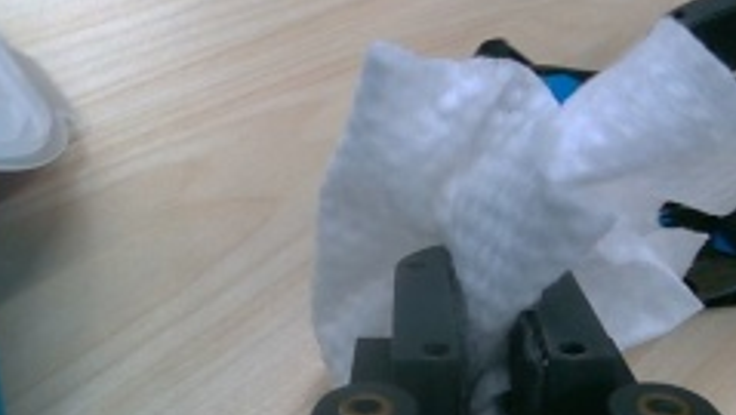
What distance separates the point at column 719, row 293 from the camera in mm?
161
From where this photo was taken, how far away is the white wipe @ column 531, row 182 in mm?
77
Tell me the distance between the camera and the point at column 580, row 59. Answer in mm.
226
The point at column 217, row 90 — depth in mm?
193
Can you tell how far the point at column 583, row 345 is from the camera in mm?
67
